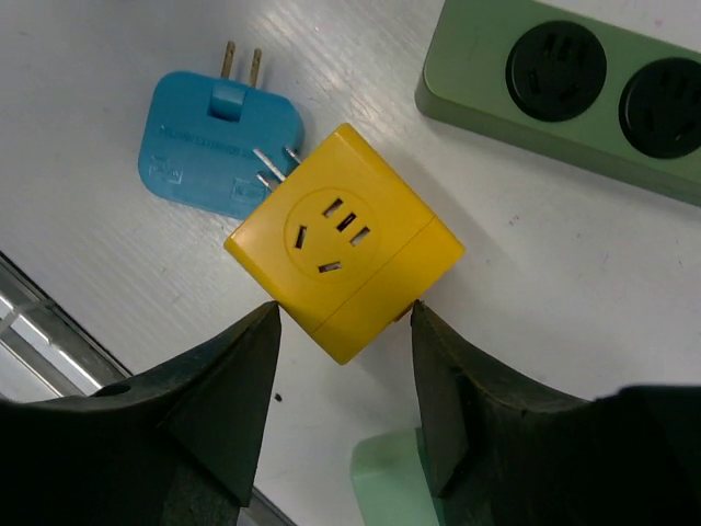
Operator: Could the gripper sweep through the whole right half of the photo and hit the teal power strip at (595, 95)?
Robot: Yes.
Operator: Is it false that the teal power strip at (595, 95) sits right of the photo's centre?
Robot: No.
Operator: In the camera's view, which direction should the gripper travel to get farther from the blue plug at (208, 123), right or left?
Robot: Right.
